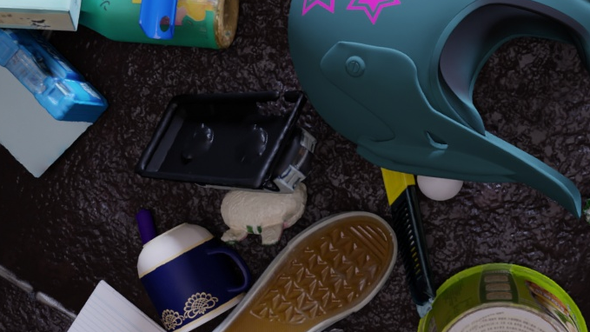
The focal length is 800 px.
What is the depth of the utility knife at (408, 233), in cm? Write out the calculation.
Opposite edges: (397, 171), (423, 316)
Physical size across the line of sight: about 13.2 cm
Apparent size = sqrt((423 - 397)^2 + (316 - 171)^2) = 147 px
Depth = focal length * physical size / apparent size = 800 * 13.2 / 147 = 71.8 cm
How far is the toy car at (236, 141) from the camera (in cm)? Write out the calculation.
Opposite edges: (154, 134), (316, 144)
Physical size across the line of sight: about 14.5 cm
Apparent size = sqrt((316 - 154)^2 + (144 - 134)^2) = 162 px
Depth = focal length * physical size / apparent size = 800 * 14.5 / 162 = 71.6 cm
